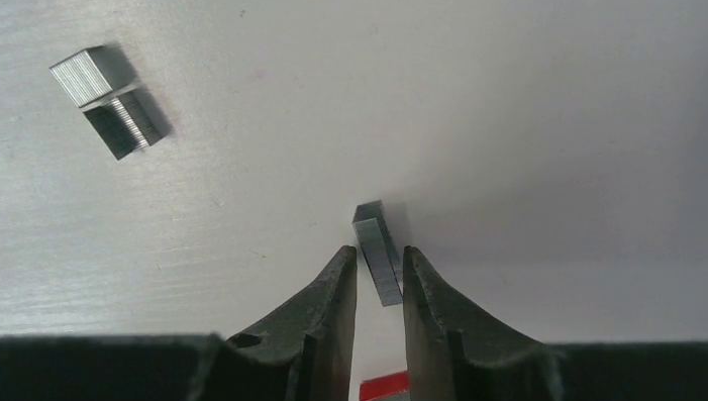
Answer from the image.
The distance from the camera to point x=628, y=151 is 5 in.
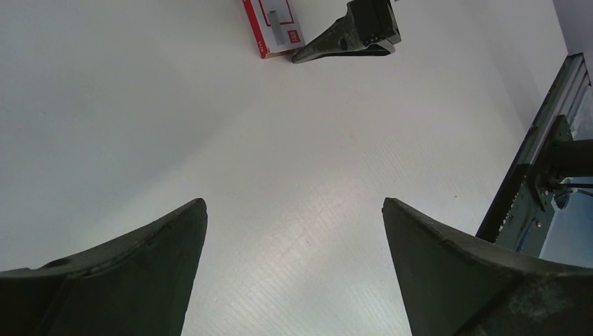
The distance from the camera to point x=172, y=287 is 4 in.
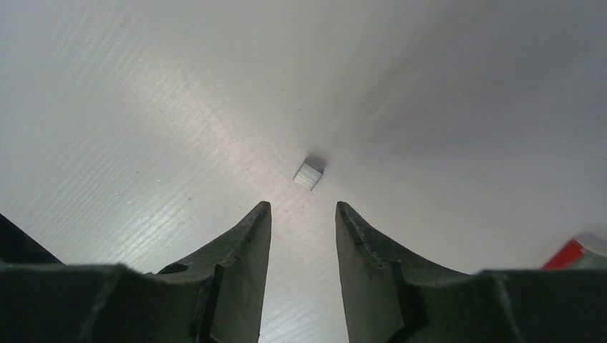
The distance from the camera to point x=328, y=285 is 8 in.
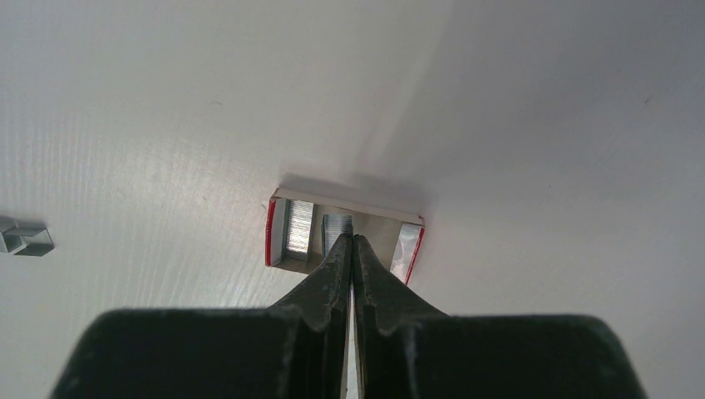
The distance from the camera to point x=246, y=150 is 6 in.
